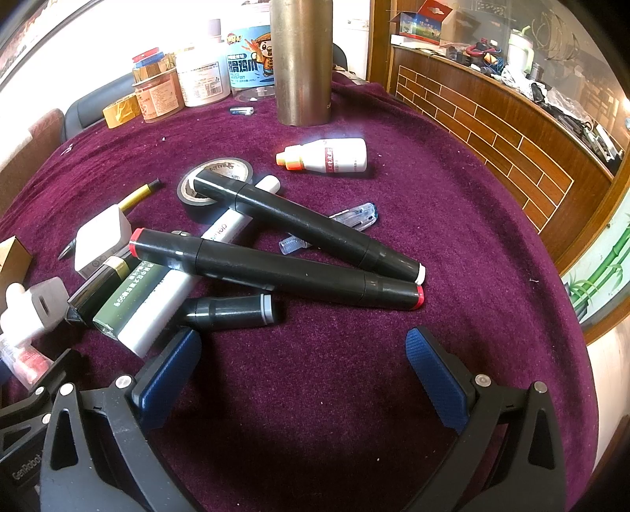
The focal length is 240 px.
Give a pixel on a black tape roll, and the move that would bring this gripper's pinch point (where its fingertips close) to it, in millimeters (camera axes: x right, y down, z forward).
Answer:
(204, 211), offset (-63, -66, 12)

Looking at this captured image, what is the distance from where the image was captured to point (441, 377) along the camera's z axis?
7.0 cm

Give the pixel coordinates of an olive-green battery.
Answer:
(130, 295)

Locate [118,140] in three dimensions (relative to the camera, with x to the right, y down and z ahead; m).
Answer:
(-0.298, -0.191, 0.271)

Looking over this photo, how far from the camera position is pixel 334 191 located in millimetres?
169

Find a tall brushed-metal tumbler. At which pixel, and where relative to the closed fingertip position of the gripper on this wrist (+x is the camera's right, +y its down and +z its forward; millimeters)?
(301,59), offset (-3, -231, 49)

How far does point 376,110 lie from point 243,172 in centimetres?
19.2

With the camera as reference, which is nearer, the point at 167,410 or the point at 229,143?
the point at 167,410

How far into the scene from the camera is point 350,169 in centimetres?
17.0

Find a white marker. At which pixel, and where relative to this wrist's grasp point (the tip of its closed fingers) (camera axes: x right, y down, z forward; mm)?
(177, 284), offset (-56, -25, -33)

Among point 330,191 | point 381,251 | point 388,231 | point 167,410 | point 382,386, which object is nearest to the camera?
point 167,410

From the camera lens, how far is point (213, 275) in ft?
0.317

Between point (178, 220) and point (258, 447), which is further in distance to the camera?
point (178, 220)

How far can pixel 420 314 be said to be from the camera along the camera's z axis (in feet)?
0.367

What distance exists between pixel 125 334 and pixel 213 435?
0.188ft

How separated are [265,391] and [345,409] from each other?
3.6 centimetres

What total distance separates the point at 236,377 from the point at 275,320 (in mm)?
33

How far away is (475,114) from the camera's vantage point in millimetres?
532

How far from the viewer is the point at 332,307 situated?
0.383 feet

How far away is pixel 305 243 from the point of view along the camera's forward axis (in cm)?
13.3

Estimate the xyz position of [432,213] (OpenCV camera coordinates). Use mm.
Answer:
(94, -32, 156)
